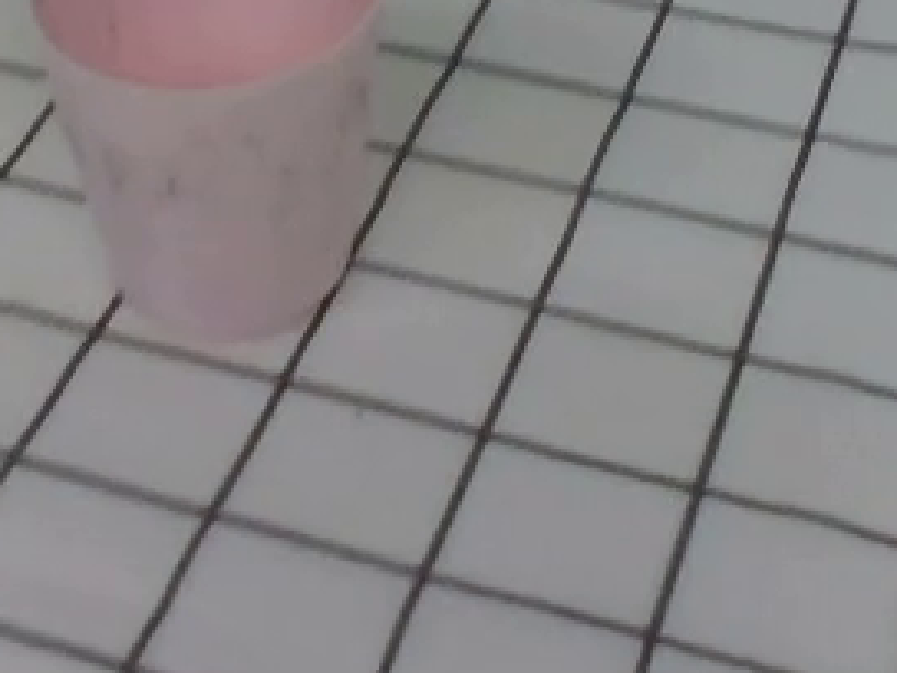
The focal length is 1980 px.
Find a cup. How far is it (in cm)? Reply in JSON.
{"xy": [209, 8], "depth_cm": 47.9}
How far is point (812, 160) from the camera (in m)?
0.520
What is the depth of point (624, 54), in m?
0.556
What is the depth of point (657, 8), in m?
0.570
